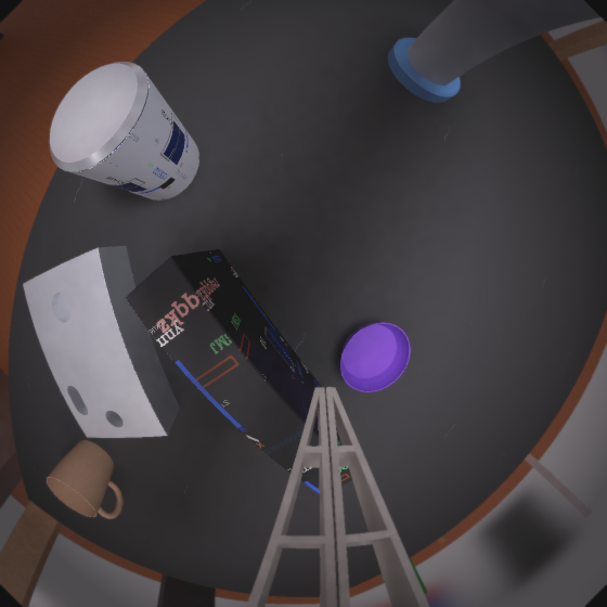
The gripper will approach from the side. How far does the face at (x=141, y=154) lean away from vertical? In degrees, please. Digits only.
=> 0
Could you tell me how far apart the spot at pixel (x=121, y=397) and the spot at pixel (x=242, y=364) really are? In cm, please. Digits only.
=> 16.1
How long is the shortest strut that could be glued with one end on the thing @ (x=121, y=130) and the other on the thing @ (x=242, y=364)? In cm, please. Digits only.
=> 6.2
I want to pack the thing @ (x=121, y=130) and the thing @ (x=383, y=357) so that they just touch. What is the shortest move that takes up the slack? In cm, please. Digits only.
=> 19.6
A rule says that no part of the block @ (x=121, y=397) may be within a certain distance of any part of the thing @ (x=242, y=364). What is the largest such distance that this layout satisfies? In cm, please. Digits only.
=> 6.2
